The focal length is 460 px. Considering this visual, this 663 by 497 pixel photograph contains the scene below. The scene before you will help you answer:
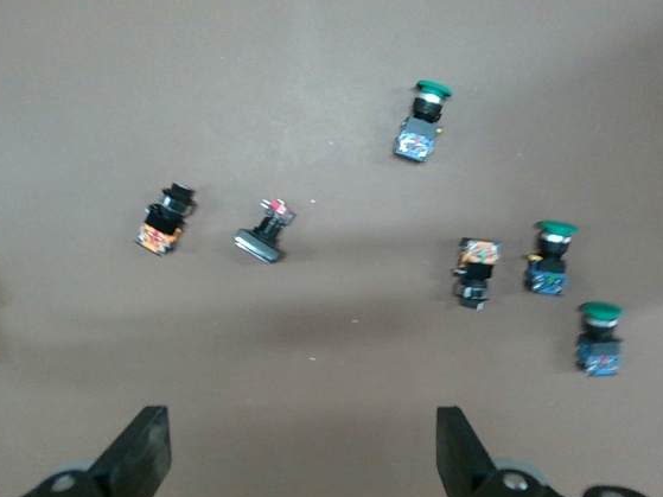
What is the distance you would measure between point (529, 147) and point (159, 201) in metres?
0.41

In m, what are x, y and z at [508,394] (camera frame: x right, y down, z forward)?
(0.209, 0.173, 0.539)

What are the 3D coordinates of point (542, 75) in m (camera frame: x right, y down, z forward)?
(0.222, -0.182, 0.484)

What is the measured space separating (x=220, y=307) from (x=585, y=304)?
417 mm

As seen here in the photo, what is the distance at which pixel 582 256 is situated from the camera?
51.3 centimetres

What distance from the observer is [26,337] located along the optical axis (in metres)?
0.53

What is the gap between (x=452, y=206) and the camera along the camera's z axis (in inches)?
19.91

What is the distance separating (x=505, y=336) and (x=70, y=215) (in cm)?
51.3

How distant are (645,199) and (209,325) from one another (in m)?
0.51

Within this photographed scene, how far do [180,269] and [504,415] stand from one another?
41.7 cm

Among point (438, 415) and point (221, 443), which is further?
point (221, 443)

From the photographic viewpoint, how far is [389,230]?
1.675 feet

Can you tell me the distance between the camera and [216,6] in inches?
18.77

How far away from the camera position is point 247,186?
504 millimetres

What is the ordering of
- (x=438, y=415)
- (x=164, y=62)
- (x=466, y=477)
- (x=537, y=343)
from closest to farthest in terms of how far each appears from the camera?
(x=466, y=477) < (x=438, y=415) < (x=164, y=62) < (x=537, y=343)

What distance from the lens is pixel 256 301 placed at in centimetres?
52.4

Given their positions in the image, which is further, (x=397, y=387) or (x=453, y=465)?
(x=397, y=387)

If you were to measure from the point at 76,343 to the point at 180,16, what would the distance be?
1.268 ft

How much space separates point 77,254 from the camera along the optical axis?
517mm

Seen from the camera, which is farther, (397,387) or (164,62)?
(397,387)

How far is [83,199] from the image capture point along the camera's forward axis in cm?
50.8

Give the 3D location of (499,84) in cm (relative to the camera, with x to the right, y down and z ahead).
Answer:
(17.7, -17.2, 48.6)

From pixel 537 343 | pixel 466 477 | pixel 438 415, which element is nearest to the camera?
pixel 466 477
